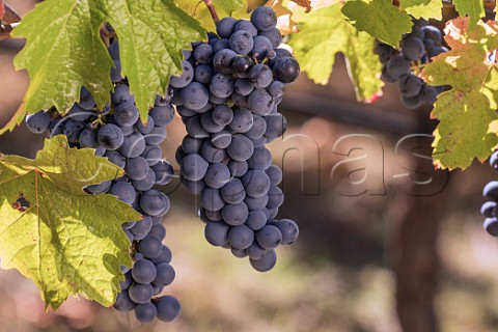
Prompt: Before I pick it up, is the single grape at pixel [154, 202] wider than 3.3 centimetres?
Response: Nope.

Prompt: Longest visible extent of the bunch of grape at pixel [130, 188]?
Response: 14.9 centimetres.

Prompt: Find the depth of the single grape at pixel [154, 202].
Response: 60.0 centimetres.

